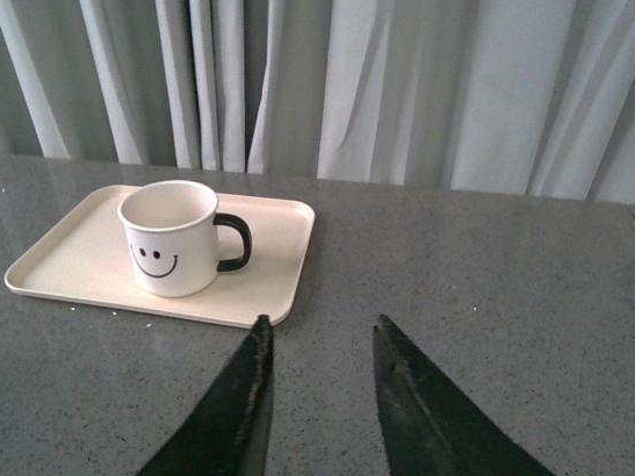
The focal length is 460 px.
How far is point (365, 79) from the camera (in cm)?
57.7
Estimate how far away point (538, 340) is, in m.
0.417
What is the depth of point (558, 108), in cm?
56.2
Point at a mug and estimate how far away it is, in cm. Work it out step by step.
Pixel: (173, 265)
Edges: (130, 250), (242, 219)
Apparent span = √((242 - 130)² + (250 - 219)²) = 116 px
True span ≈ 11.0 cm
Distance from the camera = focal length × true span / apparent span = 460 × 11.0 / 116 = 43.6 cm
